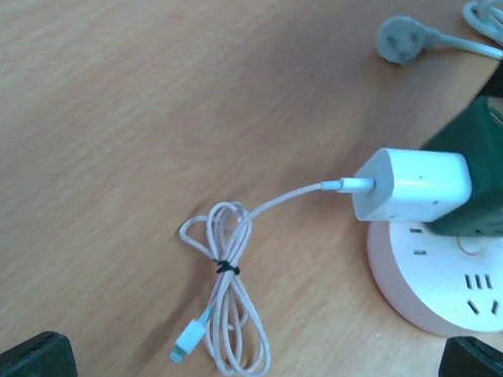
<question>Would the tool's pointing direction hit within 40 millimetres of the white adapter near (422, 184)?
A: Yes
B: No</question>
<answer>B: No</answer>
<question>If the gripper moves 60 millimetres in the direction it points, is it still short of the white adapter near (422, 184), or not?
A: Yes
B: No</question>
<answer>A: Yes</answer>
